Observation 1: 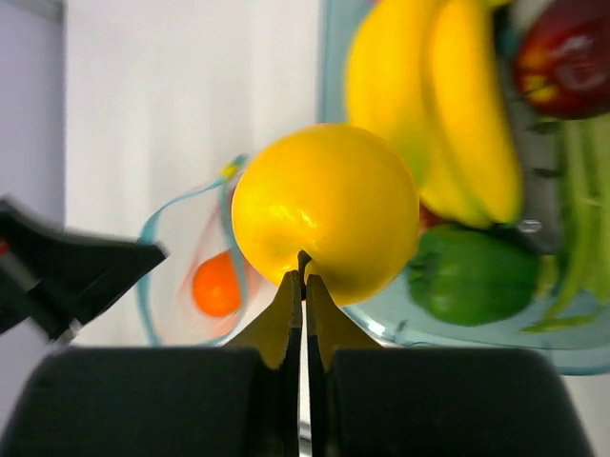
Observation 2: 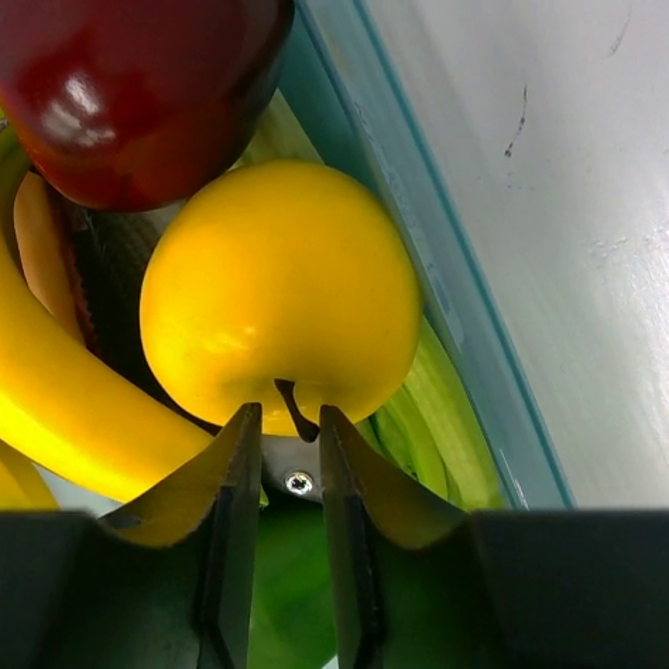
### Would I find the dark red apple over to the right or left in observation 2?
left

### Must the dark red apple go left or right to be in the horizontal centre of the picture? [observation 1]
left

